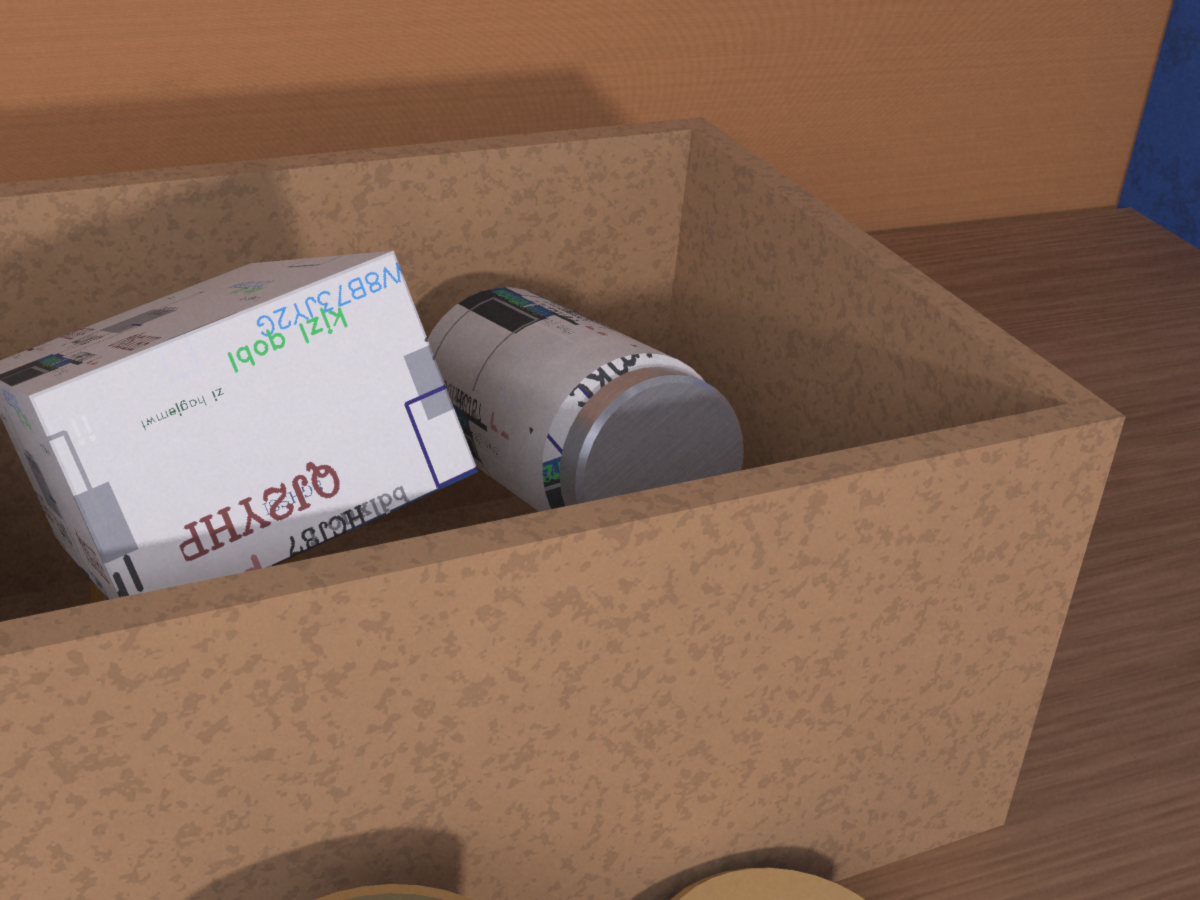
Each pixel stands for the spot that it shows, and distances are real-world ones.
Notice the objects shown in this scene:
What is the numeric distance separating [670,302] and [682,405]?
0.638 ft

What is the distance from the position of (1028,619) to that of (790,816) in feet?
0.326

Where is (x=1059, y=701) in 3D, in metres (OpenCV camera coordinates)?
(0.182, 0.100, 0.638)

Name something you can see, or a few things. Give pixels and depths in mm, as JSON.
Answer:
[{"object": "box", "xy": [234, 421], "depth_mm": 414}]

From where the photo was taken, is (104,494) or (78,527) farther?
(78,527)

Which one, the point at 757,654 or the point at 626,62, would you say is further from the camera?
the point at 626,62

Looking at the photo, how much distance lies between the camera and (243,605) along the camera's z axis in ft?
1.225

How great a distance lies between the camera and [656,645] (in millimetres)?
445

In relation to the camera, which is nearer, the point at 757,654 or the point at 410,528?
the point at 757,654

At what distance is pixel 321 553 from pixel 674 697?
25.7 cm

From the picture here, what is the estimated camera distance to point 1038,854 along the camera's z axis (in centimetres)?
56.5

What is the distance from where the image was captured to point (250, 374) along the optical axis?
0.415 meters

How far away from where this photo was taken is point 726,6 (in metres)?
0.910

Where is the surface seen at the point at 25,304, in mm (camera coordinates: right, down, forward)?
(-205, -52, 575)

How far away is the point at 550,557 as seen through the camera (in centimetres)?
41.0

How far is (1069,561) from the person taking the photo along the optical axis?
0.512 metres

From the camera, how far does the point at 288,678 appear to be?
15.38 inches

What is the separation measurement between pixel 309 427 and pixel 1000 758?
274mm
